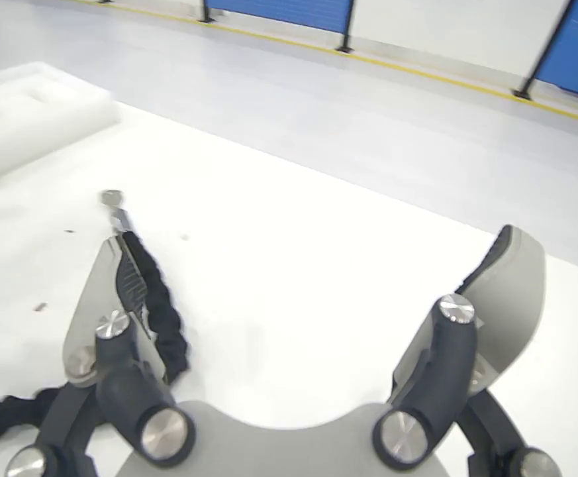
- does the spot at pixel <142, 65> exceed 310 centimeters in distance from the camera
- no
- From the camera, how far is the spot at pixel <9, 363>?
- approx. 23.6 centimeters
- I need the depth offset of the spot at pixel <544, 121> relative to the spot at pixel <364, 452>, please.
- approx. 188.7 centimeters
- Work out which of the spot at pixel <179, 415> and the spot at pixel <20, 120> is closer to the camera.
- the spot at pixel <179, 415>
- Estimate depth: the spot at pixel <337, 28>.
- approx. 243.3 centimeters
